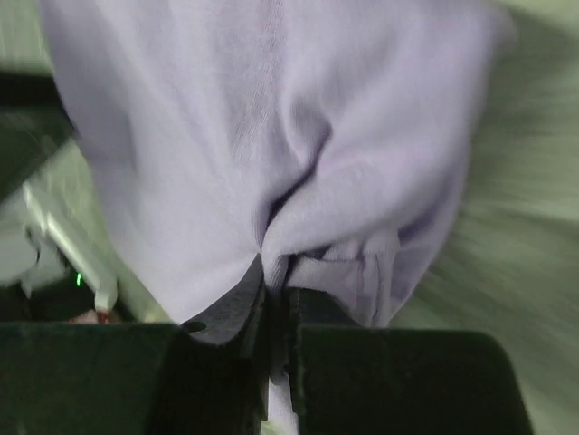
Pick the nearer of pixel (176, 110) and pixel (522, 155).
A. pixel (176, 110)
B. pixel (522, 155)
B.
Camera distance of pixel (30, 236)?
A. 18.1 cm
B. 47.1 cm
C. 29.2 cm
B.
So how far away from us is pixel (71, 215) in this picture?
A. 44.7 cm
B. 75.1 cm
A.
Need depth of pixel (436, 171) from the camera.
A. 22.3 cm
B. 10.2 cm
B.
